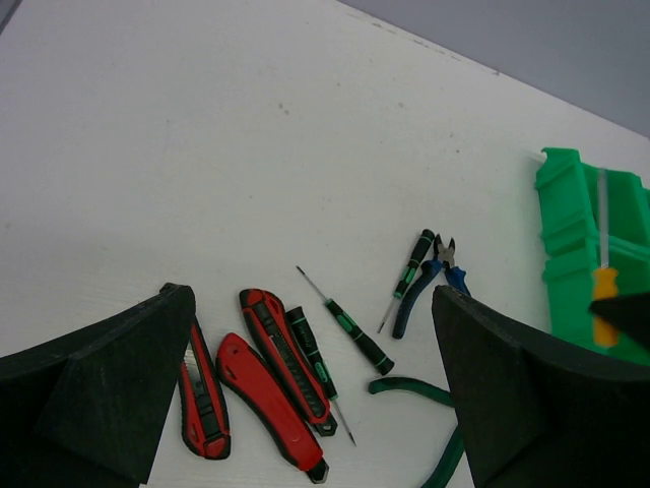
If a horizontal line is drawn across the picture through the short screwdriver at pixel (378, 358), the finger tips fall above it.
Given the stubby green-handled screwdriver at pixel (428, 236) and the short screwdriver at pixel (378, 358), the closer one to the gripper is the short screwdriver.
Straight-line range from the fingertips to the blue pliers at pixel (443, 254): 14.4 inches.
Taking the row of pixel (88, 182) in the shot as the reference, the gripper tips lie below it.
